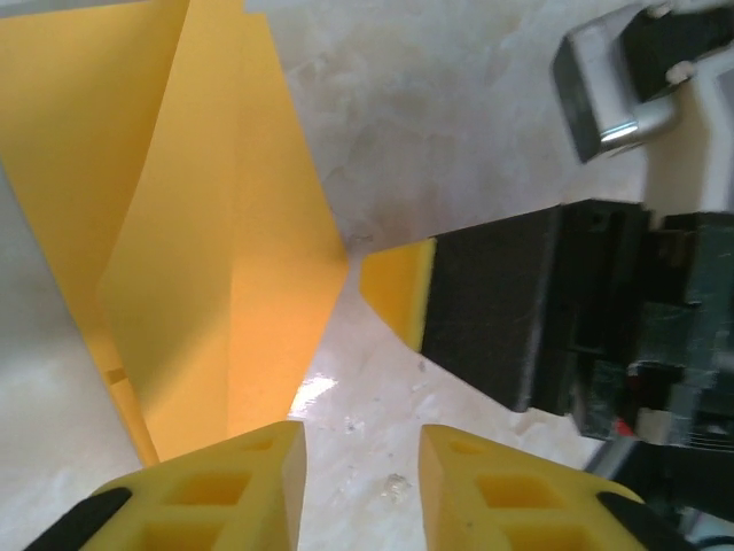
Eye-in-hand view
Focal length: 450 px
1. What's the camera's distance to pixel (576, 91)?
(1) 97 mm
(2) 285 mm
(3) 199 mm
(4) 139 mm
4
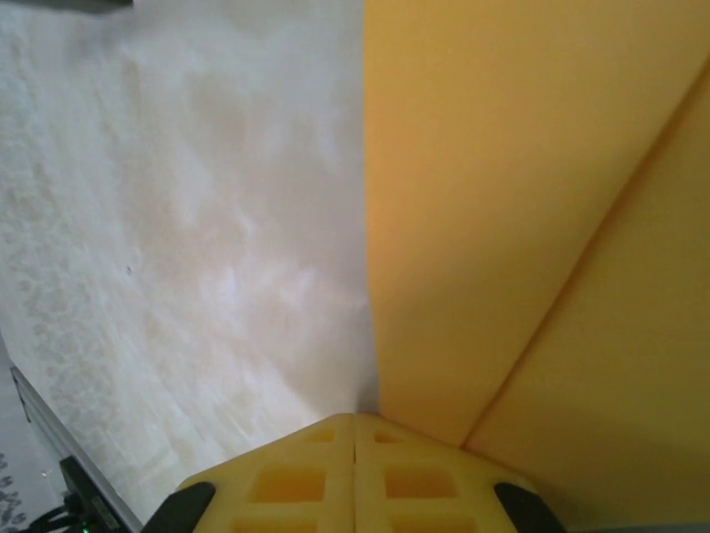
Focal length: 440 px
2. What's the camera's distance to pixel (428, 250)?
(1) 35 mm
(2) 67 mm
2
